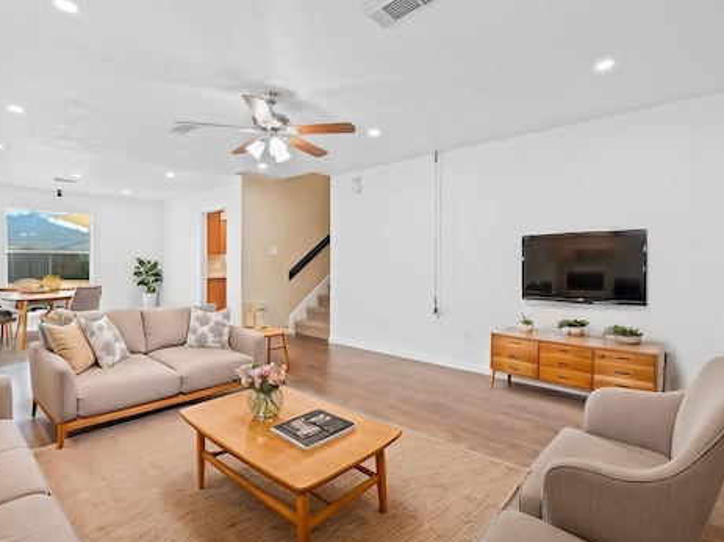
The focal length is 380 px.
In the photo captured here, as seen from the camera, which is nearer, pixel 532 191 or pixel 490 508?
pixel 490 508

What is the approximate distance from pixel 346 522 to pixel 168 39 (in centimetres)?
297

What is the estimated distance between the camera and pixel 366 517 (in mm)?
2021

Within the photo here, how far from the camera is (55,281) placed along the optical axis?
6510 mm

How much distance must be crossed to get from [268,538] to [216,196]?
20.3 ft

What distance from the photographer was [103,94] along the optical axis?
3145mm

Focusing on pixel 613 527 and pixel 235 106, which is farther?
pixel 235 106

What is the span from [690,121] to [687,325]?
5.76 ft

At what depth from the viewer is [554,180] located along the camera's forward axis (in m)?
3.96

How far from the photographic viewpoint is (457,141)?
14.4 ft

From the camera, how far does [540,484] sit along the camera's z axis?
1.53m

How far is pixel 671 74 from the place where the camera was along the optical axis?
109 inches

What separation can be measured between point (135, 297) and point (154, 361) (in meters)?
5.82

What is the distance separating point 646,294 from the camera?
11.3 feet

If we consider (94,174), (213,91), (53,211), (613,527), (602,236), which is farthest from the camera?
(53,211)

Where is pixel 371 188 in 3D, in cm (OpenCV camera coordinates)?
(15, -124, 560)

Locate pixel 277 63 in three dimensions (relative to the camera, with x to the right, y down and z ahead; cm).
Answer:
(-58, -144, 260)

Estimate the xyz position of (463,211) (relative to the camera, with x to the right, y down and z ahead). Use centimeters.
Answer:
(125, -74, 464)

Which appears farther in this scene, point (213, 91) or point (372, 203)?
point (372, 203)

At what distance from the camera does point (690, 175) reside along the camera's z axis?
324 cm

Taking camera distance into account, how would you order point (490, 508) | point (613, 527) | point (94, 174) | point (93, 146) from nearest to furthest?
point (613, 527) → point (490, 508) → point (93, 146) → point (94, 174)

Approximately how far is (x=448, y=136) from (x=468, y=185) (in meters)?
0.67

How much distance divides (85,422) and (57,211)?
21.1 ft
